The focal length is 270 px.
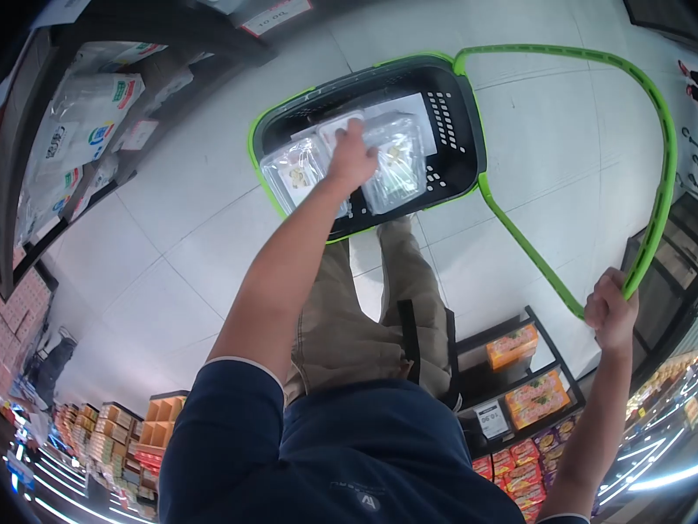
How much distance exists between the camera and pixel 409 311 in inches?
20.68

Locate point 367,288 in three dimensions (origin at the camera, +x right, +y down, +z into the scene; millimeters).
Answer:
(85, 123, 1249)

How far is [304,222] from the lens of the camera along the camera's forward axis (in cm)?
32.5

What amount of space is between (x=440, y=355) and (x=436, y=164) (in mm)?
535

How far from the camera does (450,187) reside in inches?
25.16

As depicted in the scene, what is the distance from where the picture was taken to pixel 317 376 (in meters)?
0.431

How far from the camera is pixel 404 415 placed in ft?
1.046

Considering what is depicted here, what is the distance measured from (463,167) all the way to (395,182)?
0.226 metres

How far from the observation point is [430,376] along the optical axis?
46.2cm

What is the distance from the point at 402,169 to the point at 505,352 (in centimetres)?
156.3

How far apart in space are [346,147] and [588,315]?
17.49 inches

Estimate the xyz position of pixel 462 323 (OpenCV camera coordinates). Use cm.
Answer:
(75.1, 40.7, 162.9)

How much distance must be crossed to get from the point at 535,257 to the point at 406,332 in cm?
28.5

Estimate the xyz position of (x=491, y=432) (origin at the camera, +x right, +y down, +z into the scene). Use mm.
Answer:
(814, 991, 1150)

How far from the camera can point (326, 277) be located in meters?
0.603

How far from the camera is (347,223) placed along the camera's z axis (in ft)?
2.327

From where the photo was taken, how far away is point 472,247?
1.243 m

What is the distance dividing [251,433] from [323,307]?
359 millimetres
